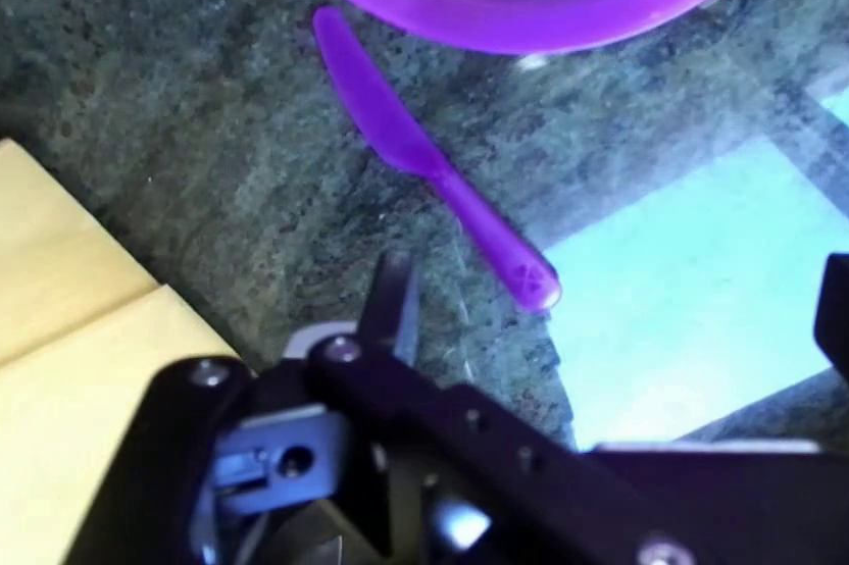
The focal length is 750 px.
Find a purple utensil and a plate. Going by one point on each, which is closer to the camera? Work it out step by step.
Purple utensil: at (416, 149), depth ≈ 31.7 cm
Plate: at (530, 9), depth ≈ 23.6 cm
Depths: 23.6 < 31.7
Closer to the camera: plate
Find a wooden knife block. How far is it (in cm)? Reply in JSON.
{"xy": [19, 381], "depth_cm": 24.2}
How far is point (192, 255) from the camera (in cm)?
33.9
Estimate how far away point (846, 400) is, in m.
0.414
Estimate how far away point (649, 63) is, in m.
0.310
